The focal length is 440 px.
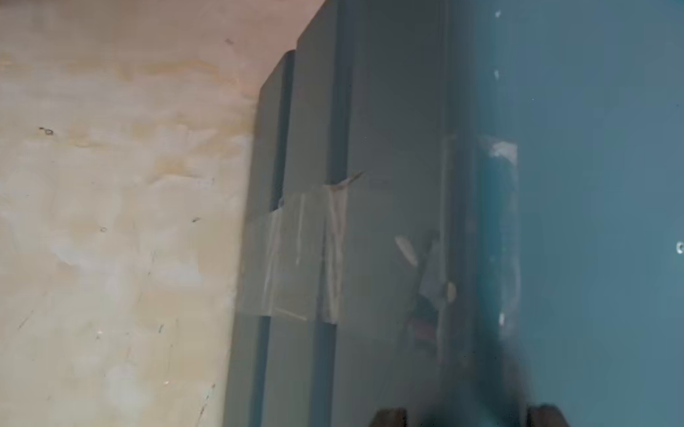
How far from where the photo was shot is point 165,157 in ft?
0.922

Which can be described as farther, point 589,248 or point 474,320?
point 589,248

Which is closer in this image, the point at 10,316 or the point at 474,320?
the point at 474,320

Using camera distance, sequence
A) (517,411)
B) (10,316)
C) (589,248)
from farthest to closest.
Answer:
(10,316) → (589,248) → (517,411)

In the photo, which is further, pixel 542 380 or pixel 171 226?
pixel 171 226

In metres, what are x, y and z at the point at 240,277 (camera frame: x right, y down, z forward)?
(-0.054, 0.034, 0.285)

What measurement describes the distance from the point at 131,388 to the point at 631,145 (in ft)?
0.858

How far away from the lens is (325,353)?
0.151 meters

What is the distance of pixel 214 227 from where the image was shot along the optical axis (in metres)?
0.287

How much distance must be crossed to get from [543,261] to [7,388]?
250 mm

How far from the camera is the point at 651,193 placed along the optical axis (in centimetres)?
12.9

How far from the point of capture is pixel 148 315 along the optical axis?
0.272 metres

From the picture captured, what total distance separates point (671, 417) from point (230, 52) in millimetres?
292

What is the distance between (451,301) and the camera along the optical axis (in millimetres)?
86

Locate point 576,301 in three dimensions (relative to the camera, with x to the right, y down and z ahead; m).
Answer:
(0.064, 0.023, 0.111)

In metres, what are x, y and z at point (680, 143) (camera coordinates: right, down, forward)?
(0.126, -0.024, 0.139)

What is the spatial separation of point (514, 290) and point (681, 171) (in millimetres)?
108

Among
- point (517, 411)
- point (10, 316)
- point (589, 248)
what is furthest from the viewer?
point (10, 316)

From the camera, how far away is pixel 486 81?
3.61 inches

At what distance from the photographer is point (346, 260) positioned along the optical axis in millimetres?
140

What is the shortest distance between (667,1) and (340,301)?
0.523ft

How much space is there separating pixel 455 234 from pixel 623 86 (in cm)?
9.1

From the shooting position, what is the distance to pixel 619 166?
12.3 cm
